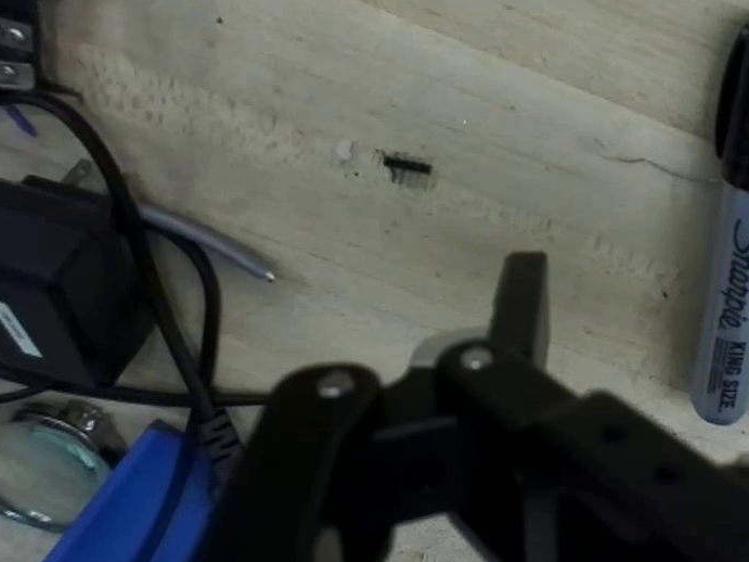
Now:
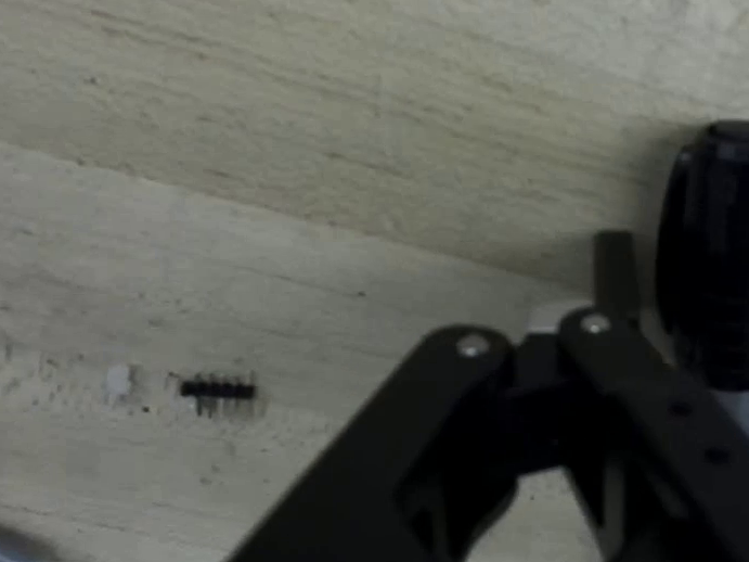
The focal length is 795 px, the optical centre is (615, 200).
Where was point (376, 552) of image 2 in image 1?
on the gripper
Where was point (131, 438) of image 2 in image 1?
[343, 193]
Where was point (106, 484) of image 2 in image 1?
[321, 225]
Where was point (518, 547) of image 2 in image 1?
[593, 308]
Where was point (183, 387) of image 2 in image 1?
[384, 160]
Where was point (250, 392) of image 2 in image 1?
[428, 169]
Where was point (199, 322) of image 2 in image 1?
[402, 115]
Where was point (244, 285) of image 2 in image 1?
[436, 93]
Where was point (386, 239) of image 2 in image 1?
[535, 70]
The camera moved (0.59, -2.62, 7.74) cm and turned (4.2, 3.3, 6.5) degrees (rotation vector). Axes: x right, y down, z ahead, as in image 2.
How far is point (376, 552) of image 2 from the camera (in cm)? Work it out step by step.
Same point in image 1: it moves with the camera, so can't triangulate
Depth ≈ 8.0 cm
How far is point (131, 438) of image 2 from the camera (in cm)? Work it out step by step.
Same point in image 1: (343, 193)
Lens distortion: small
With the camera's turn undone = (343, 193) rotated by (-4.2, -3.3, -6.5) degrees = (294, 286)
Parallax in x = 294 - 131 = 163 px
Pixels from centre = 294 - 615 = -321 px
Depth = (focal length * move right - pixels from centre * move ahead) / parallax = (795 * 0.59 - (-321) * 7.74) / 163 = (469.05 - (-2484.54)) / 163 = 2953.59 / 163 = 18.1 cm
